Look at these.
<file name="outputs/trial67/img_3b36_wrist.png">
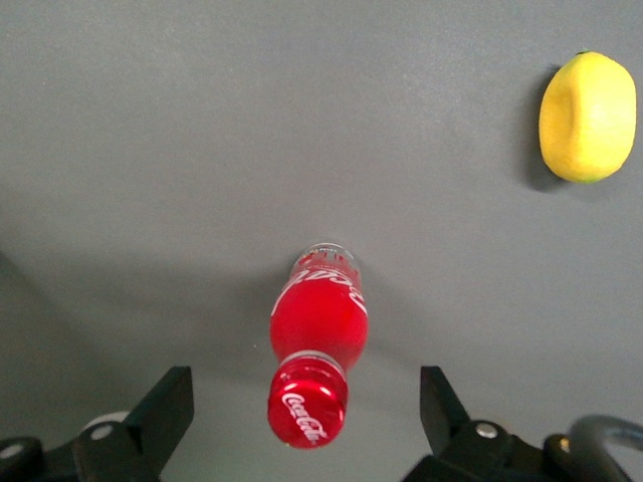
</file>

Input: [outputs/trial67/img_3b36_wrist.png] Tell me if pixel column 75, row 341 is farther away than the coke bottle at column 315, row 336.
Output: Yep
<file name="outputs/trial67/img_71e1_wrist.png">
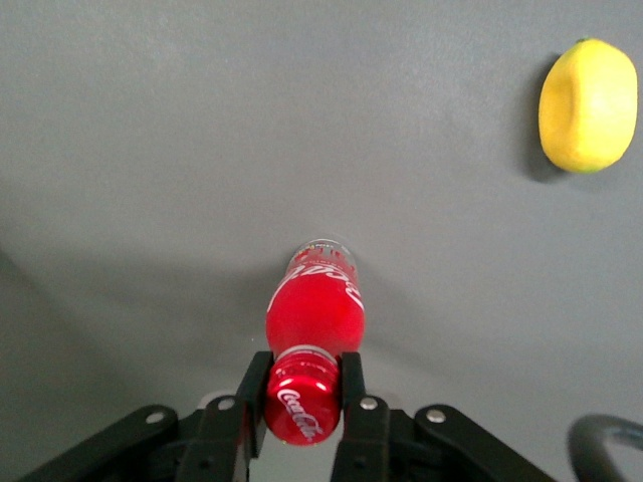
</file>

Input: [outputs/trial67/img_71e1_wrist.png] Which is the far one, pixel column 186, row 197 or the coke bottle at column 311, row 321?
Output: Pixel column 186, row 197
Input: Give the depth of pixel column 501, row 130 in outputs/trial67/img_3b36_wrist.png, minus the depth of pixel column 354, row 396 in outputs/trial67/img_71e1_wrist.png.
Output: 6.9 inches
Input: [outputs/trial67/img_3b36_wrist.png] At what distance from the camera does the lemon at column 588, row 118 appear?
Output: 9.6 inches
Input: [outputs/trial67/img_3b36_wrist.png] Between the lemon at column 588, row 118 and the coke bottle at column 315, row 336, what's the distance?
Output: 8.8 inches
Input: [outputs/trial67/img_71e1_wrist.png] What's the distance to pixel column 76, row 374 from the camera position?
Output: 12.8 inches
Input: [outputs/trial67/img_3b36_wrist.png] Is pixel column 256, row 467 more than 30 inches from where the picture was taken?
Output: Nope
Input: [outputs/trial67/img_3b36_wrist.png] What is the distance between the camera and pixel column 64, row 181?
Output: 11.7 inches
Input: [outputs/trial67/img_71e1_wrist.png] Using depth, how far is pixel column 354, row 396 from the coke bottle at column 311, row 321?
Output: 2.2 inches
